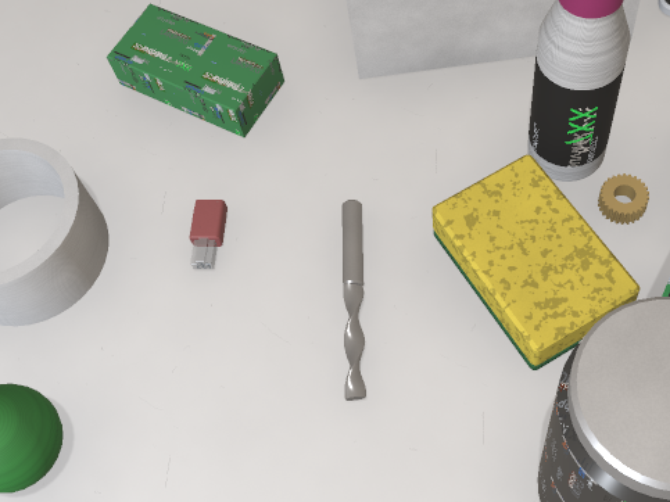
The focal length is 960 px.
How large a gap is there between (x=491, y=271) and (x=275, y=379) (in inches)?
4.89

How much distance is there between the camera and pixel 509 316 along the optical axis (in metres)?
0.469

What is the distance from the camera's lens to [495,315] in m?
0.493

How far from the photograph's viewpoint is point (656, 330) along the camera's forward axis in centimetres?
33.7

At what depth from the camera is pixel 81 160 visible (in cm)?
57.9

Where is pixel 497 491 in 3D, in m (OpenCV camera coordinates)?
(0.077, 0.115, 0.457)

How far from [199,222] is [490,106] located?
18.2cm

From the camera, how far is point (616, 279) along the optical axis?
1.539ft

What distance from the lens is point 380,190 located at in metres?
0.543

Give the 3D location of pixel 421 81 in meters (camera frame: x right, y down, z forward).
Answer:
(0.052, -0.102, 0.575)

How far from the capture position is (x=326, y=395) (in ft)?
1.608

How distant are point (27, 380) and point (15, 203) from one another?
114 millimetres

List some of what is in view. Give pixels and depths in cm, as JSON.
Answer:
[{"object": "jar", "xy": [656, 431], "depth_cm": 32.0}, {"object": "sponge", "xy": [531, 260], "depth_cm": 48.0}, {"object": "bottle", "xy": [580, 65], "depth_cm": 44.4}]

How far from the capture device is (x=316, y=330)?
19.99 inches
